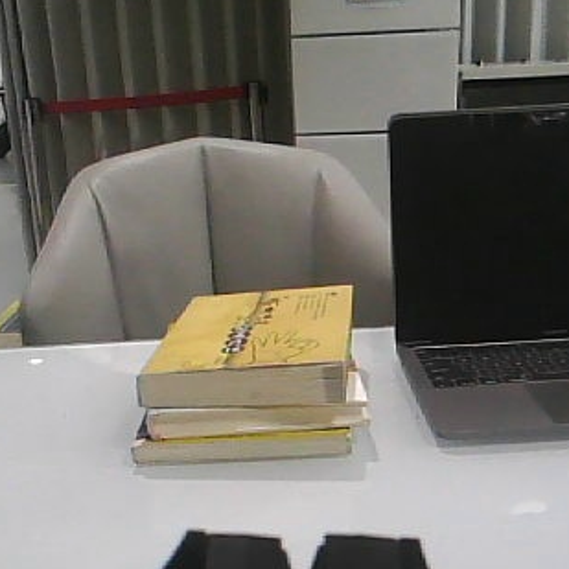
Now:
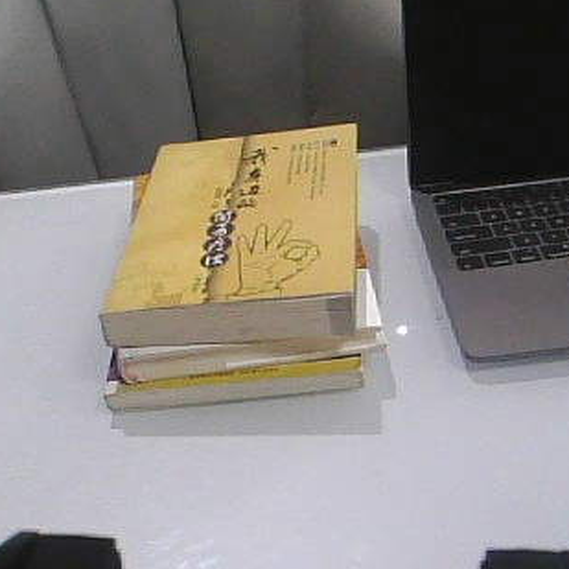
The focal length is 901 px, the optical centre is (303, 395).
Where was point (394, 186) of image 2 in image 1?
[384, 347]
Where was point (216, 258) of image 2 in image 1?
[234, 349]
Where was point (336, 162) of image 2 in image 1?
[335, 303]
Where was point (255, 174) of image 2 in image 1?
[269, 309]
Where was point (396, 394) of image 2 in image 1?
[378, 459]
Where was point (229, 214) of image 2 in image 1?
[246, 327]
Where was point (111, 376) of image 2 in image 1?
[139, 436]
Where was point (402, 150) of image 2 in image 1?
[390, 326]
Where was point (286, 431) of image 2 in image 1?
[284, 479]
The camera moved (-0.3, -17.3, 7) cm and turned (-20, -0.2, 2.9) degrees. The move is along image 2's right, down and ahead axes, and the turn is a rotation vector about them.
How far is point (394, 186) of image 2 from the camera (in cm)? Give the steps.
Same point in image 1: (384, 347)
Lens distortion: small
Corrected for the turn = (384, 347) rotated by (20, 0.2, -2.9) degrees = (383, 7)
Parallax in y = 7 − 186 = -179 px
Pixels from centre = 7 − 395 = -388 px
Depth = (focal length × move down − pixels from centre × move ahead) ÷ parallax = (901 × (-17.3) − (-388) × 7) ÷ (-179) = (-15587.3 − (-2716)) ÷ (-179) = -12871.3 ÷ (-179) = 71.9 cm
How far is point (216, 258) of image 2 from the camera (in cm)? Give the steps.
Same point in image 1: (234, 349)
Lens distortion: small
Corrected for the turn = (234, 349) rotated by (20, 0.2, -2.9) degrees = (221, 18)
Parallax in y = 18 − 258 = -240 px
Pixels from centre = 18 − 395 = -377 px
Depth = (focal length × move down − pixels from centre × move ahead) ÷ parallax = (901 × (-17.3) − (-377) × 7) ÷ (-240) = (-15587.3 − (-2639)) ÷ (-240) = -12948.3 ÷ (-240) = 54.0 cm
